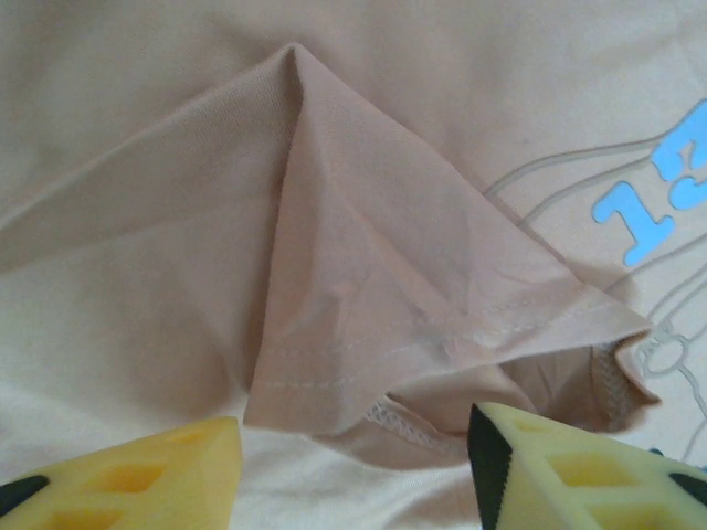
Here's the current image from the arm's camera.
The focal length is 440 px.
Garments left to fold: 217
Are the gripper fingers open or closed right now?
The gripper fingers are open.
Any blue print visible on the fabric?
Yes, on the right side.
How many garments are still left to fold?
217 garments
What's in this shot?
A close-up of a tan garment with a short sleeve lying across it, a printed design at the right, and two yellow gripper fingers at the bottom edge.
I need the actual distance from point (x=120, y=48) to the sleeve at (x=376, y=287), not the on-screen one. In metres, please. Number only.
0.071
